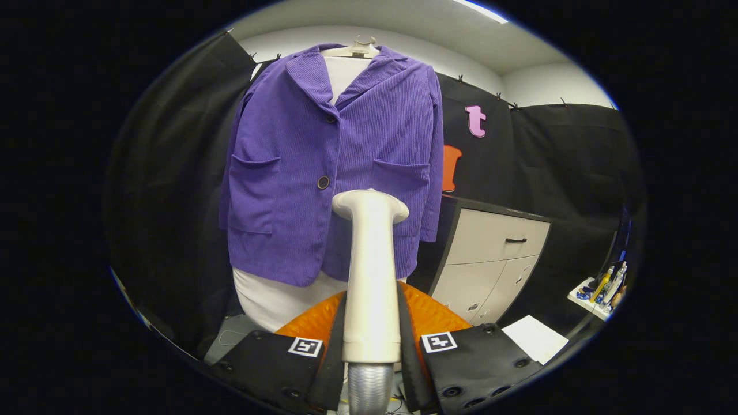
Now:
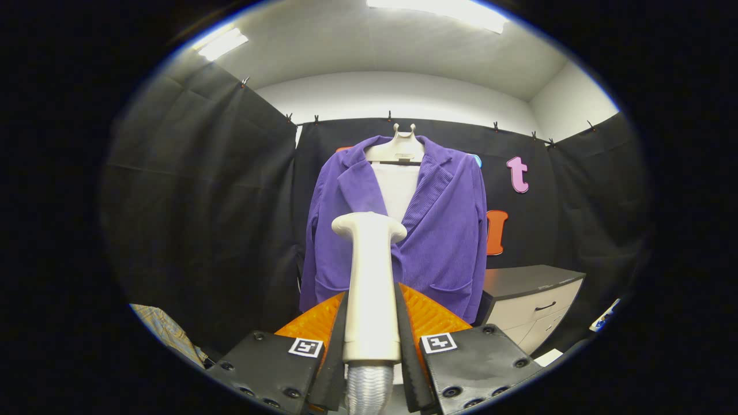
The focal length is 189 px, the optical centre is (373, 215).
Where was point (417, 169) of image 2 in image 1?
[370, 60]
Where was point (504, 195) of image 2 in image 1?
[460, 133]
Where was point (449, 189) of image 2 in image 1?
[401, 74]
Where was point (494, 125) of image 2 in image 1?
[459, 78]
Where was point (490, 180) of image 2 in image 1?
[446, 118]
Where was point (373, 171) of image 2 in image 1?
[323, 58]
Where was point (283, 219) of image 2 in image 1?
[223, 147]
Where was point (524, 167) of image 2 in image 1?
[483, 116]
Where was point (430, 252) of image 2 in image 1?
[375, 121]
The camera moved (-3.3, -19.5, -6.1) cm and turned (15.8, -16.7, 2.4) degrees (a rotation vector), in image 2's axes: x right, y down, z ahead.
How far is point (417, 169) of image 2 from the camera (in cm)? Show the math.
Same point in image 1: (370, 60)
Lens distortion: too large to triangulate
Estimated depth: about 44.2 cm
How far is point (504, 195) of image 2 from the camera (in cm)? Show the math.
Same point in image 1: (460, 133)
Lens distortion: too large to triangulate
Estimated depth: about 103.2 cm
